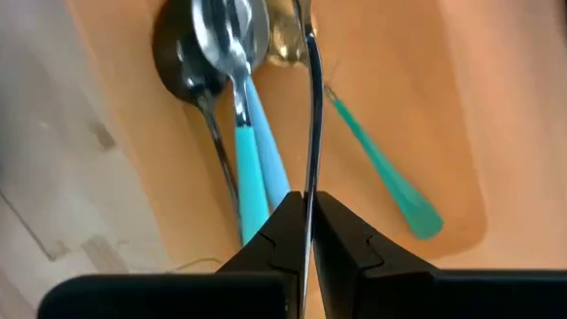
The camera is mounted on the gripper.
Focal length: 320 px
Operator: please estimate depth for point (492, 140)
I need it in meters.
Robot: Relative to the camera, point (492, 140) sits at a depth of 0.198 meters.
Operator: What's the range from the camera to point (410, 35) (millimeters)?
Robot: Along the camera's viewing axis, point (410, 35) is 189 millimeters out.
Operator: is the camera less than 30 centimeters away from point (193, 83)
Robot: Yes.
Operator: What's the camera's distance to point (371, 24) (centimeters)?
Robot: From where the picture was taken, point (371, 24) is about 18.8 centimeters away.
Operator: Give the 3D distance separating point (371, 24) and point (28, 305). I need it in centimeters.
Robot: Taking depth into account, point (371, 24) and point (28, 305) are 30.0 centimeters apart.
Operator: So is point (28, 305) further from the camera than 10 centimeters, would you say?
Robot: Yes.
